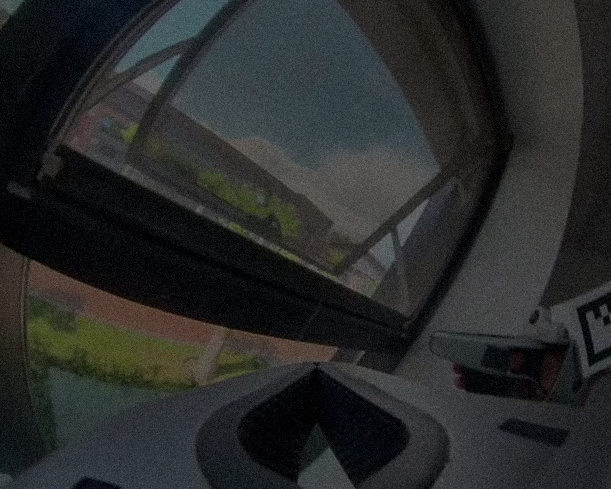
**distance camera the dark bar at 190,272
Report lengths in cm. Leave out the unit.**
22.1

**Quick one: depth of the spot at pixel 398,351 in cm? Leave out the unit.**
56.7

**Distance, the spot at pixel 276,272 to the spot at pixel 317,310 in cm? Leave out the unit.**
10.7

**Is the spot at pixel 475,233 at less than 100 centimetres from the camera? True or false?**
True.

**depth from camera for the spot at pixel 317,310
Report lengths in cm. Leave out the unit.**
34.1

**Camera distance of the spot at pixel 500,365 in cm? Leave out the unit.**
10.9

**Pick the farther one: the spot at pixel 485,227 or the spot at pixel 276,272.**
spot at pixel 485,227

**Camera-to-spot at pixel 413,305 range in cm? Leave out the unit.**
56.4

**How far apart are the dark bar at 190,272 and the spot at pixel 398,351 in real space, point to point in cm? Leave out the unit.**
62.1

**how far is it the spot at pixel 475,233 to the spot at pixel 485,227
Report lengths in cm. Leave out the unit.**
3.8

